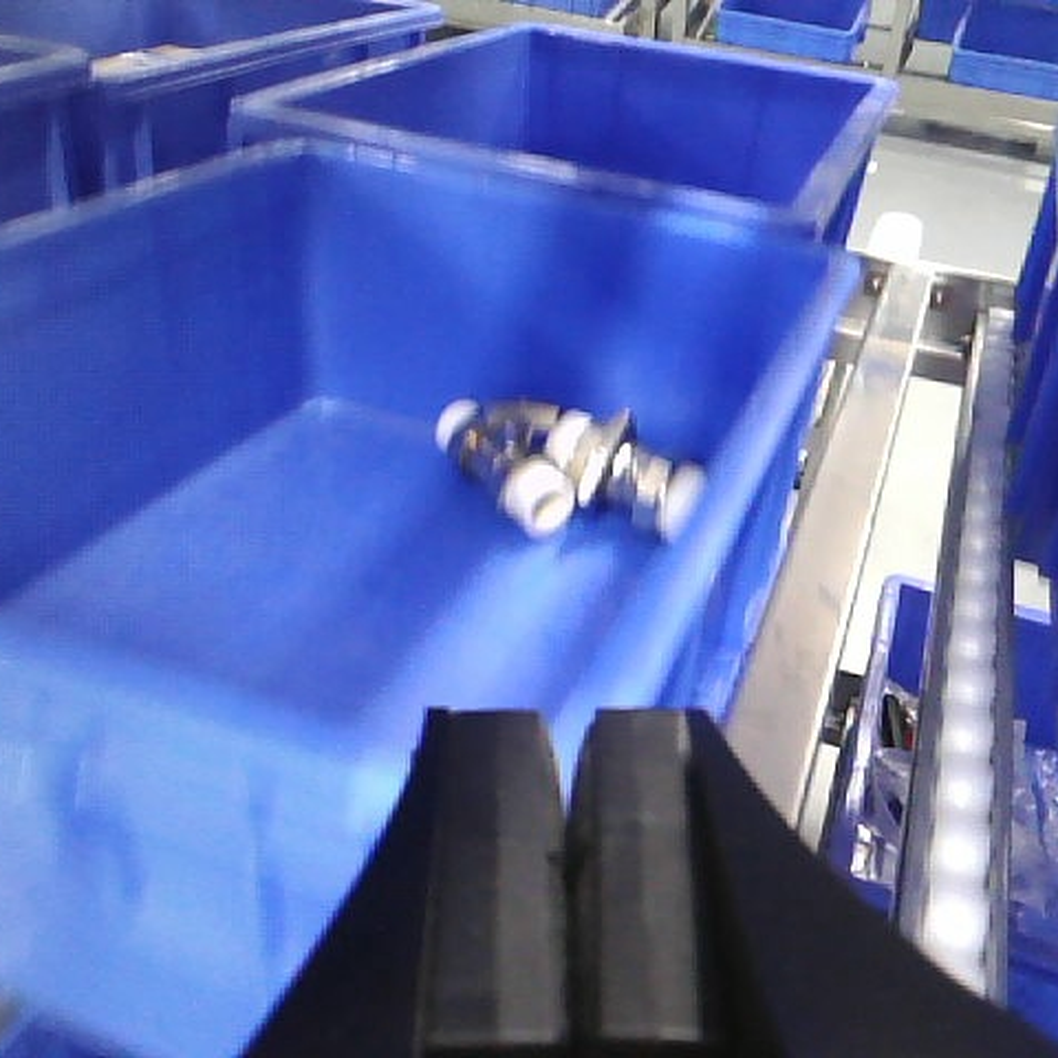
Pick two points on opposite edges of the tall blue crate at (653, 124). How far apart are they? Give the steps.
True span ≈ 34.9 cm
Edges: (337, 70), (865, 161)
Apparent span = √((865 - 337)² + (161 - 70)²) = 536 px
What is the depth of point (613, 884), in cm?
9.4
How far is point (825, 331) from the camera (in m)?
0.470
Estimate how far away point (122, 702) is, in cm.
22.9
